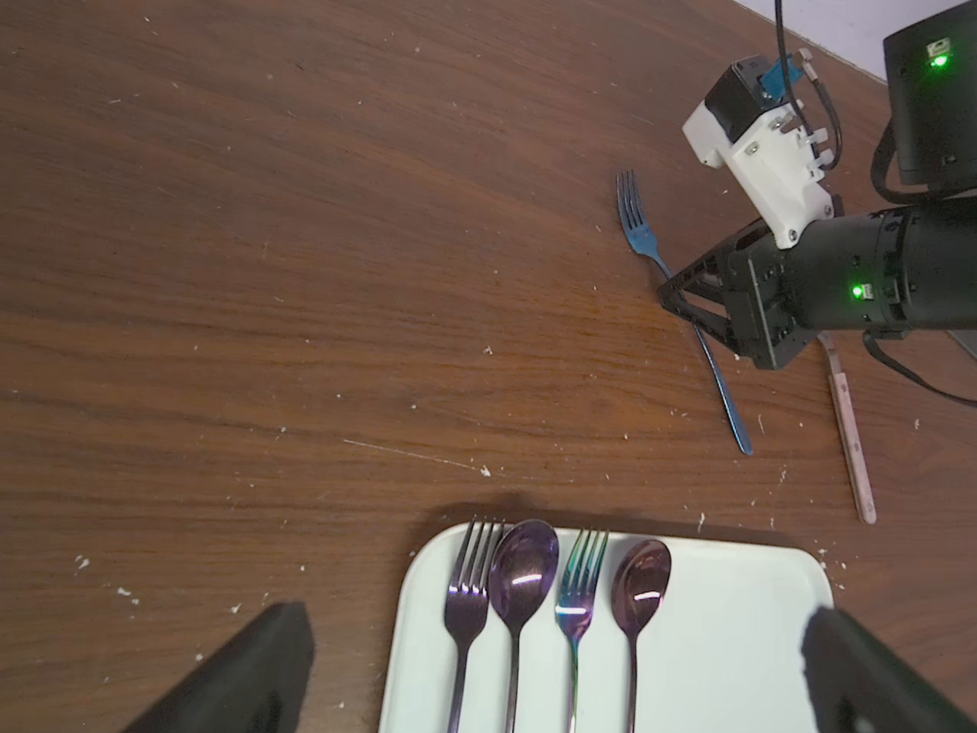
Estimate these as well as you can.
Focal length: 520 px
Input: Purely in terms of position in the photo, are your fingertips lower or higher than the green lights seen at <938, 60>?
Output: lower
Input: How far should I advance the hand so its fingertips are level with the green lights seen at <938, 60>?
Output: 16.9cm
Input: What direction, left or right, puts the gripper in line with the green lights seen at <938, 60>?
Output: right
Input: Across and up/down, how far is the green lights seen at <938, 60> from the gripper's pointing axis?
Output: right by 15.9cm / up by 7.9cm
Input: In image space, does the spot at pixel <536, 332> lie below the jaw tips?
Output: no
